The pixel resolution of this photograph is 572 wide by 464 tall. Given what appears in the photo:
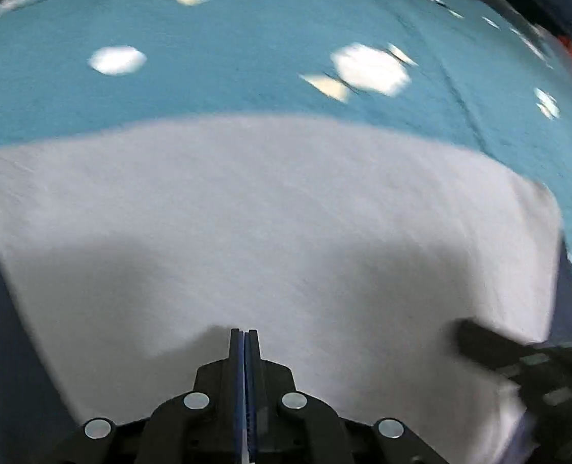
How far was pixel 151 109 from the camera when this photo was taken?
7.50 inches

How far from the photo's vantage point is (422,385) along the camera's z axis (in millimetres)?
151

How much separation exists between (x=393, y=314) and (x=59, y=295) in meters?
0.178

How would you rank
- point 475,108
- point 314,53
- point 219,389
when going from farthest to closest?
point 475,108 > point 314,53 > point 219,389

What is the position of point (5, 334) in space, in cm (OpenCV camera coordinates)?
(-14.8, 5.2, 10.9)

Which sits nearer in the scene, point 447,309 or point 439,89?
point 447,309

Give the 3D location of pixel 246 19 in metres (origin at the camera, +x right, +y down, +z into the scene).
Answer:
(-0.031, -0.216, 0.261)

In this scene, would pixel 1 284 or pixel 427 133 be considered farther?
pixel 427 133

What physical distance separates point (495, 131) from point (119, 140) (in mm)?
378

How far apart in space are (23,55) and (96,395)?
1.038ft

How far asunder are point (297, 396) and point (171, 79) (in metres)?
0.225

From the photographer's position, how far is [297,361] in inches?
5.51

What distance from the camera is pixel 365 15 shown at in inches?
12.89

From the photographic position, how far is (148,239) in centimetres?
14.6

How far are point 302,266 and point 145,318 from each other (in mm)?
82

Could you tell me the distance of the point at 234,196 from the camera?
0.543 ft

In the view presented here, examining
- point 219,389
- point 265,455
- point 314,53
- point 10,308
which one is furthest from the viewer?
point 314,53

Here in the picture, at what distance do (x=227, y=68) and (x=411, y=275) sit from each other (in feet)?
0.660

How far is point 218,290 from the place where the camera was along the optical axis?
144 millimetres

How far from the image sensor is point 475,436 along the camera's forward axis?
0.148 metres

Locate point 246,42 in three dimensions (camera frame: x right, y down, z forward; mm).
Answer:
(-29, -171, 243)

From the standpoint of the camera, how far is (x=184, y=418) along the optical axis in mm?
65

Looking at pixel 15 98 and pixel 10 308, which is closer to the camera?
pixel 10 308
